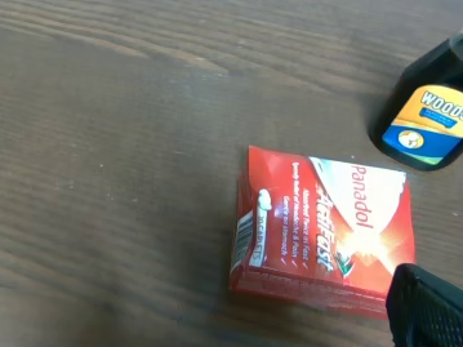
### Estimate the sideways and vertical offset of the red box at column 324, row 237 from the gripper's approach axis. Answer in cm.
Move the gripper 6.8 cm right and 5.4 cm down.

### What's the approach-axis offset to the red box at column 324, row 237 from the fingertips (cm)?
About 8.4 cm.

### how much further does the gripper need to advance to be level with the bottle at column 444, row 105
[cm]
About 13.6 cm.

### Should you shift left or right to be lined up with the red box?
My answer: right.

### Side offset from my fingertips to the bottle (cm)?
14.2 cm right.

